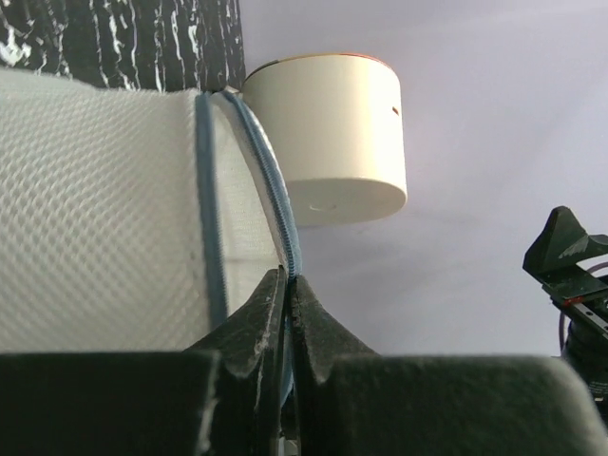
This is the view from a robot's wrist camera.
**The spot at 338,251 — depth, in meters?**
0.793 meters

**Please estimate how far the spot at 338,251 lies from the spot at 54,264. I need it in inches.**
26.7 inches

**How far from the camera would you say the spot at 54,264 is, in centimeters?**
13.4 centimeters

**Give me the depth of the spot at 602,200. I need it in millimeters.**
720 millimeters

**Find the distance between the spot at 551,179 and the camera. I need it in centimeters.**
73.0 centimeters

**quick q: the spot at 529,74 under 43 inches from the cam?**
yes

